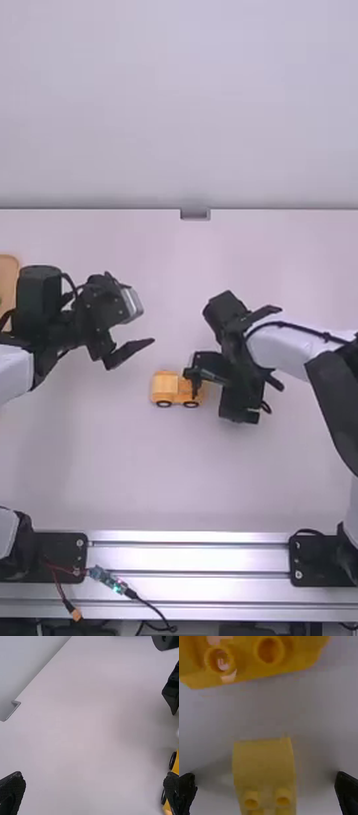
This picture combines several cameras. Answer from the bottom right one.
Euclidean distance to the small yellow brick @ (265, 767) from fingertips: 3 cm
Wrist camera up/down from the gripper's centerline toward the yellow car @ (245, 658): Up
